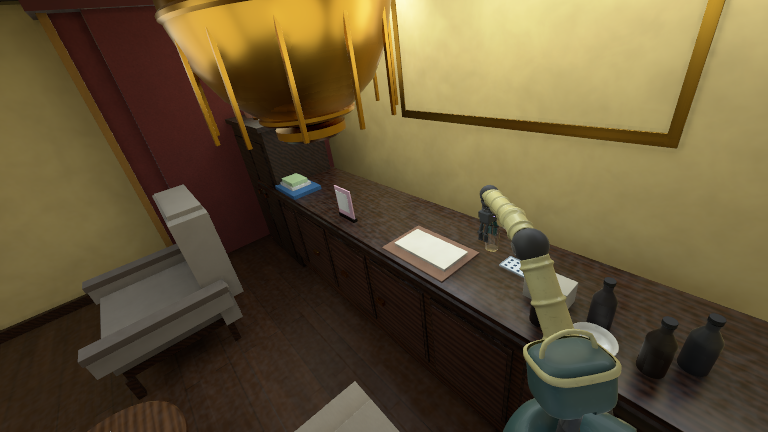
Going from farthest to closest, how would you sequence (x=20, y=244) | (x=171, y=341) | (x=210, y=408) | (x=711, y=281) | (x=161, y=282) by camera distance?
1. (x=20, y=244)
2. (x=161, y=282)
3. (x=171, y=341)
4. (x=210, y=408)
5. (x=711, y=281)

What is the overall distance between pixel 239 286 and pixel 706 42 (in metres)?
3.464

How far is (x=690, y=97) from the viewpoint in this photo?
5.471ft

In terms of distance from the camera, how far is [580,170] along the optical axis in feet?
7.359

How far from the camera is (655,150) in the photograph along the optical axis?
187.7 centimetres

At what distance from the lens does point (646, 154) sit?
1.918m

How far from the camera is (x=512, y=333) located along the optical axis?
1452 mm

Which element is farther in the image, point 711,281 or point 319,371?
point 319,371

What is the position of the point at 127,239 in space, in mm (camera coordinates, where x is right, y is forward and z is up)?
(-3121, 3864, -286)

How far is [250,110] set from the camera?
1.363 meters

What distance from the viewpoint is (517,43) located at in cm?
221.9

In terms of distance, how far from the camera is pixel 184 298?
8.337ft

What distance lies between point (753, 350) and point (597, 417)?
0.975 meters

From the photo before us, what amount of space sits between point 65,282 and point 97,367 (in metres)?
2.186

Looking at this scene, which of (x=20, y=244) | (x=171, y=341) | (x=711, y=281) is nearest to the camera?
(x=711, y=281)

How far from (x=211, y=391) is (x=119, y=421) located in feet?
2.530

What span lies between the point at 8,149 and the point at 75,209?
0.747 m

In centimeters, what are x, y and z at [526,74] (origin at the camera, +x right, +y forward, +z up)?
(101.3, 225.7, 100.6)

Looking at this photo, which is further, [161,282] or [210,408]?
[161,282]

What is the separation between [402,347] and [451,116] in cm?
205.8

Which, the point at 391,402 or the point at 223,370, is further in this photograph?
the point at 223,370

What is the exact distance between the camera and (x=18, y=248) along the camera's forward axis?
3283mm

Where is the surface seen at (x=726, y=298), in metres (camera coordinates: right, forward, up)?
(2.056, 1.906, -0.495)
